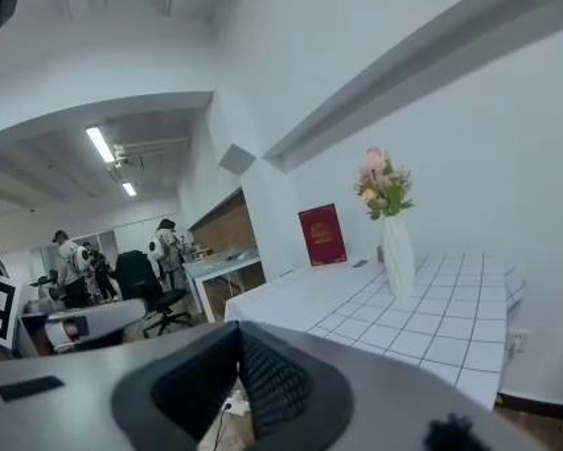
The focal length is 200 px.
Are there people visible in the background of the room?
Yes, there are.
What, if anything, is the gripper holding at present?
The gripper is not holding anything.
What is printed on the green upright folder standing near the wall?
The upright folder is red rather than green, and it bears gold-coloured markings.
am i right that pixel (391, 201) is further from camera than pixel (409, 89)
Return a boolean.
False
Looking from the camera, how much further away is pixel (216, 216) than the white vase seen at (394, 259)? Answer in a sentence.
From the camera, pixel (216, 216) is more distant than the white vase seen at (394, 259) by 273.3 cm.
